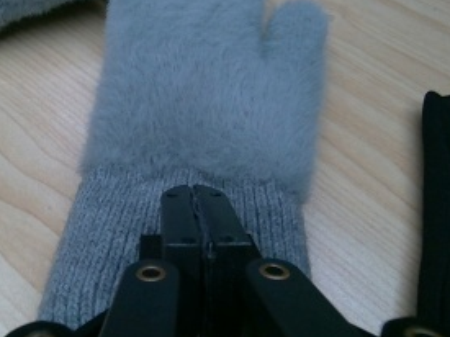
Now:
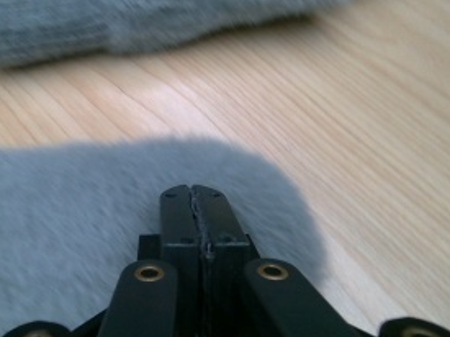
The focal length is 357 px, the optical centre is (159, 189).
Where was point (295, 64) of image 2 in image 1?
[87, 53]
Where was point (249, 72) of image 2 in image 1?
[44, 65]
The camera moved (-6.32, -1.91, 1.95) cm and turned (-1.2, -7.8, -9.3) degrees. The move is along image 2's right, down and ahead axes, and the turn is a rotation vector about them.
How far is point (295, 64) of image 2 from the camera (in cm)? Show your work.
Same point in image 1: (87, 53)
Lens distortion: small
Without the rotation = (87, 53) rotated by (1.2, 7.8, 9.3) degrees = (159, 40)
Parallax in x = 159 - 295 = -136 px
Pixels from centre = 159 - 159 = 0 px
Depth = (focal length * move right - pixels from centre * move ahead) / parallax = (357 * (-6.32) - 0 * 1.95) / (-136) = (-2256.24 - 0) / (-136) = -2256.24 / (-136) = 16.6 cm
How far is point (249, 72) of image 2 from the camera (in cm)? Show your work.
Same point in image 1: (44, 65)
Lens distortion: small
Without the rotation = (44, 65) rotated by (1.2, 7.8, 9.3) degrees = (116, 48)
Parallax in x = 116 - 249 = -133 px
Pixels from centre = 116 - 159 = -43 px
Depth = (focal length * move right - pixels from centre * move ahead) / parallax = (357 * (-6.32) - (-43) * 1.95) / (-133) = (-2256.24 - (-83.85)) / (-133) = -2172.39 / (-133) = 16.3 cm
